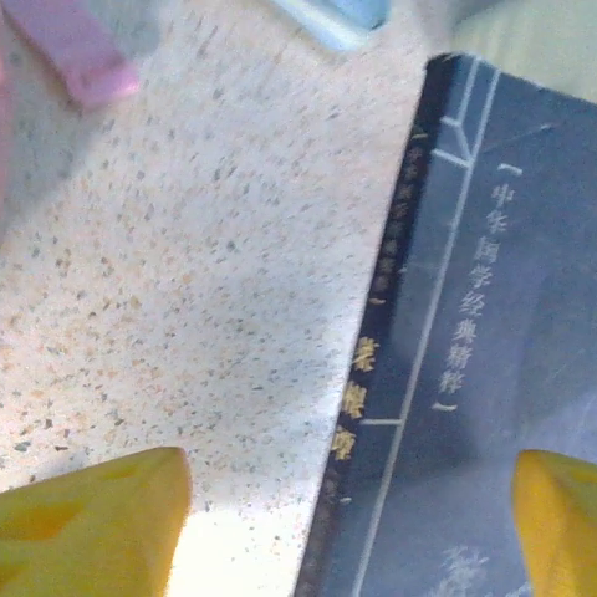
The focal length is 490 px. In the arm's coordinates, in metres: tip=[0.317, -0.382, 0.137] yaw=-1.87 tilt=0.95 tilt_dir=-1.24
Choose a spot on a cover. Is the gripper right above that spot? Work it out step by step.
Cover: at (567, 312)
Going straight down, the gripper lands at: (348, 475)
Error right in the image: about 0.030 m
Error up in the image: about 0.031 m
Image right, in the arm's axes = (cos(yaw), sin(yaw)) = (cos(-1.87), sin(-1.87)) = (-0.295, -0.956)
Image up, in the arm's axes = (-sin(yaw), cos(yaw)) = (0.956, -0.295)
Move = error right * image right + error up * image up = 0.030 * (-0.295, -0.956) + 0.031 * (0.956, -0.295) = (0.021, -0.038) m
Target = tip + move = (0.317, -0.382) + (0.021, -0.038) = (0.338, -0.420) m
Distance to move = sqrt(0.021^2 + (-0.038)^2) = 0.043 m
Lined up (within 0.02 m)? 0.043 >= 0.02, so no
